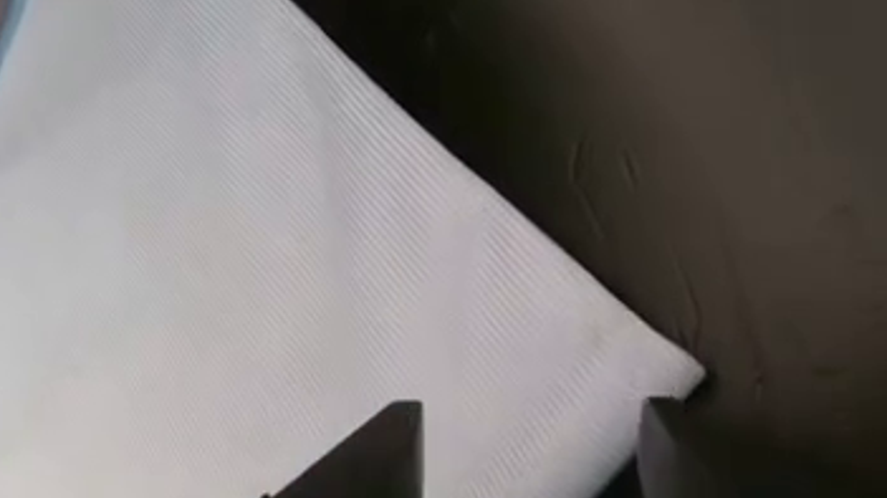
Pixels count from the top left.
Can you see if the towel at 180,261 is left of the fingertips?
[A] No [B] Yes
B

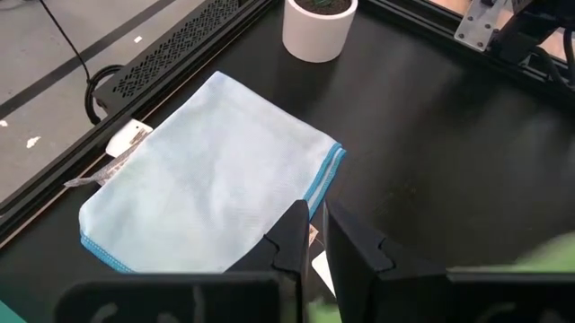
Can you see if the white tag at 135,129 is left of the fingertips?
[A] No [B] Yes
B

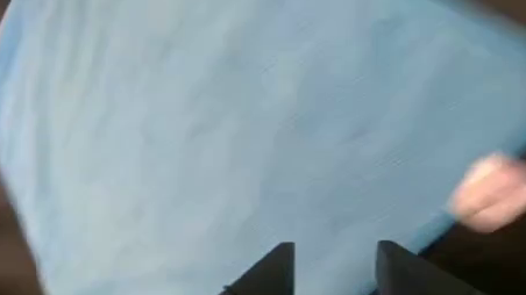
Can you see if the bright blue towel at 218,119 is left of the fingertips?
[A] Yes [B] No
A

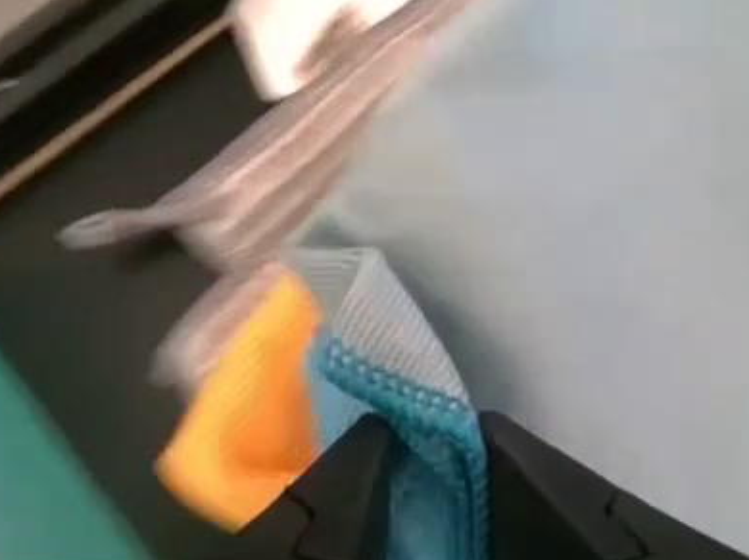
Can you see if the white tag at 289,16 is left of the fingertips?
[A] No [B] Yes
B

